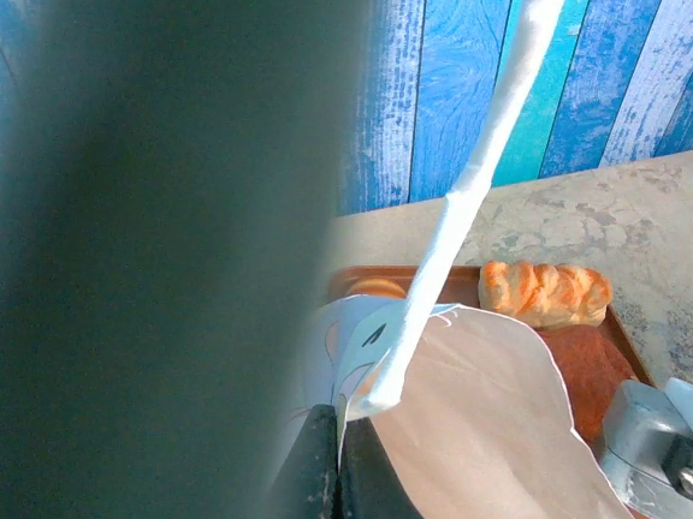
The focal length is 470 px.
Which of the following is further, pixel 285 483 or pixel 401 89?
pixel 401 89

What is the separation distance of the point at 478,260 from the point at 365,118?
198 millimetres

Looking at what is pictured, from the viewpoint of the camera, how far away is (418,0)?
18.02 inches

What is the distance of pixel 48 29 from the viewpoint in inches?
14.83

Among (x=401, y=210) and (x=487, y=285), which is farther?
(x=401, y=210)

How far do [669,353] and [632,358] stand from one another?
47mm

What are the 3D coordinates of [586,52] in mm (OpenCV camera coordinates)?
(277, -239, 547)

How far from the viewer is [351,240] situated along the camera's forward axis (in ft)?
1.748

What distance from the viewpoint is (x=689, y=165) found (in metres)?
0.650

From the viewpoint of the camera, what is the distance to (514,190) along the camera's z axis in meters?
0.607

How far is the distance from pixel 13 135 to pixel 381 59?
35.8 centimetres

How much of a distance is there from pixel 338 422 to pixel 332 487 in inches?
0.76

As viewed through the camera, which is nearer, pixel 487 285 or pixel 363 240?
pixel 487 285

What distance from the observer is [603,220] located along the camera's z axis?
1.834 feet

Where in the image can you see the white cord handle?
(478, 183)

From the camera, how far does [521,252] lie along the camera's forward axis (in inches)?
20.41

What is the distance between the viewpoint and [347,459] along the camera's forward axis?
0.070 metres

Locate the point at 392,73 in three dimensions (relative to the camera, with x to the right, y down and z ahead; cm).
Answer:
(4.9, -19.5, 49.6)
